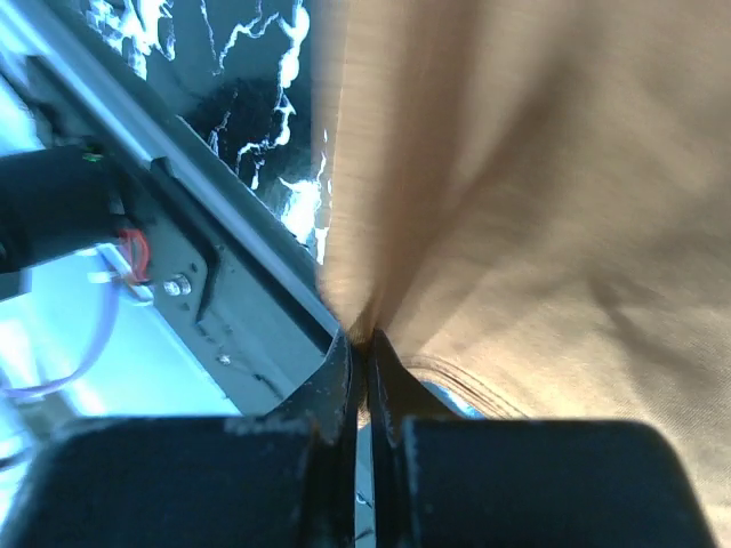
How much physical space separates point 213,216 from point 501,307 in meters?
0.163

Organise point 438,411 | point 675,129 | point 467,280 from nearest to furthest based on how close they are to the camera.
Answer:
point 438,411 < point 675,129 < point 467,280

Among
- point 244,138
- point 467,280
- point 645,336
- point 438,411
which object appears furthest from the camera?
point 244,138

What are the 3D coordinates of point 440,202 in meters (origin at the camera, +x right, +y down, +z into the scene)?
(0.025, -0.028, 0.163)

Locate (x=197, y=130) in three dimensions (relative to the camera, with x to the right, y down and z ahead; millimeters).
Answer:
(-85, -73, 219)

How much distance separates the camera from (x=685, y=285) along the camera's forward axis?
0.410 ft

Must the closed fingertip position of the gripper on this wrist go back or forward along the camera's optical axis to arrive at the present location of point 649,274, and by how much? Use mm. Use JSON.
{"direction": "back", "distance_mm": 19}

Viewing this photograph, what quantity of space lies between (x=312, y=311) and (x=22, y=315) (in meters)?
0.653

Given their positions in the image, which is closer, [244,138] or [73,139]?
[244,138]

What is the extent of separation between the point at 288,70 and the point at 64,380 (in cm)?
38.1

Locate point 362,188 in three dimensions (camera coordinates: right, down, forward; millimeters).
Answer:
(-3, -34, 170)

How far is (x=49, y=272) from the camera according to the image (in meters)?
0.473

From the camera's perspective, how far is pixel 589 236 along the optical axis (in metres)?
0.137

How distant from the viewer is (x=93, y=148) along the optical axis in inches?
10.40

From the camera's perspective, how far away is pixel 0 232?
0.221 metres

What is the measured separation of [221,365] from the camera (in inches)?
11.48

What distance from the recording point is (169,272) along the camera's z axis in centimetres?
27.8

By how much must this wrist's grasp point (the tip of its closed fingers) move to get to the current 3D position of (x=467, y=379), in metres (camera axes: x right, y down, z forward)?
(0.042, 0.022, 0.035)

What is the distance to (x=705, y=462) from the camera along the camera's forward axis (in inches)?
5.51

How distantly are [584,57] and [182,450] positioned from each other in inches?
4.98

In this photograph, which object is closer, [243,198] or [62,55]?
[243,198]

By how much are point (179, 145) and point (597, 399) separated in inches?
8.92

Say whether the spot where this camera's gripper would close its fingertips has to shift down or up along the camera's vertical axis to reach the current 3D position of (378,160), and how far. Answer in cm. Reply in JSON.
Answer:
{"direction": "up", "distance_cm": 6.3}

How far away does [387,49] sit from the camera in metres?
0.145

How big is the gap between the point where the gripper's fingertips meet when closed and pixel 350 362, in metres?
0.041

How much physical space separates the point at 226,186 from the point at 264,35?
0.255 ft

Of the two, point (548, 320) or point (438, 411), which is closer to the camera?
point (438, 411)
